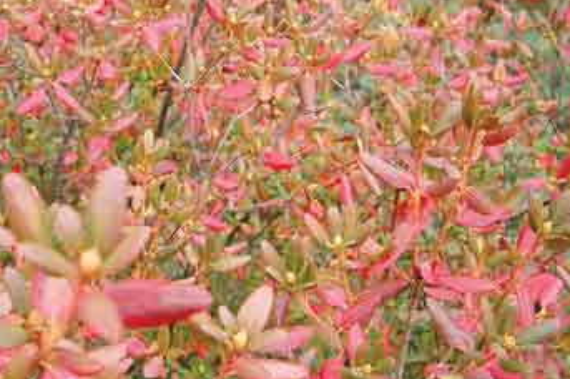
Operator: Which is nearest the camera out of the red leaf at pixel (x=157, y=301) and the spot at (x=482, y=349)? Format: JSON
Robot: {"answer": "red leaf at pixel (x=157, y=301)"}
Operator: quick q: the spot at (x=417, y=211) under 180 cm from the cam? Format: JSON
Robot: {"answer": true}
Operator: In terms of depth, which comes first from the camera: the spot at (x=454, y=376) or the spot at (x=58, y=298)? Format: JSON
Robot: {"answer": "spot at (x=58, y=298)"}
